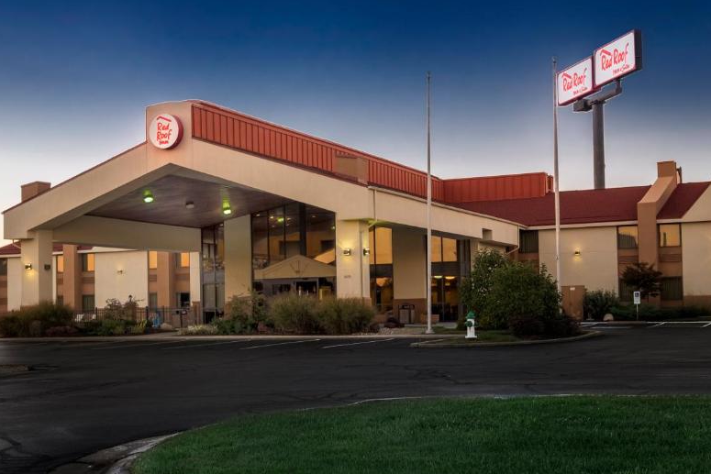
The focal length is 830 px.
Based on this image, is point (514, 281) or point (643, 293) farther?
point (643, 293)

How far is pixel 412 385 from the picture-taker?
1482cm

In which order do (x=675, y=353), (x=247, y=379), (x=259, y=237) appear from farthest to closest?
(x=259, y=237)
(x=675, y=353)
(x=247, y=379)

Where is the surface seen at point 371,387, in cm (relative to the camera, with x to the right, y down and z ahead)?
(27, 266, 1469)

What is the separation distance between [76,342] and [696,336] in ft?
78.6

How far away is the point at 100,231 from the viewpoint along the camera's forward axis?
1731 inches

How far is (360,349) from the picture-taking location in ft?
82.2

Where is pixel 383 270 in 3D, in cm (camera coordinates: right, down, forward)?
(149, 185, 4552)

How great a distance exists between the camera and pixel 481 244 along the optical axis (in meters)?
46.3

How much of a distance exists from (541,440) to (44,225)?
36831mm

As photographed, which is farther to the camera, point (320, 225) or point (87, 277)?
point (87, 277)

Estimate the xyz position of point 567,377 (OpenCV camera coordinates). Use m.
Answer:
(3.95, 2.62, 15.68)

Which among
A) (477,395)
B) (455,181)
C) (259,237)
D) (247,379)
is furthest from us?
(455,181)

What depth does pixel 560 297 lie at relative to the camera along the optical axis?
30.7 metres

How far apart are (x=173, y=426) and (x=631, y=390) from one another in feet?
23.1

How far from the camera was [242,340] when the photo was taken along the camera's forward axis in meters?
32.4

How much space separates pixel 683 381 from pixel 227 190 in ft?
91.6

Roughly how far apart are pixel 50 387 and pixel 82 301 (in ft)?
166

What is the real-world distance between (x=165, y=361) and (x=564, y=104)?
102 feet

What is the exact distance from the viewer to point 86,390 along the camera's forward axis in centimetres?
1554

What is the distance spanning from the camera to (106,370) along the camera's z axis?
19.9 meters

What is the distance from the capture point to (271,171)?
35772 millimetres

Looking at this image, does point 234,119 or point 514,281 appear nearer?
point 514,281
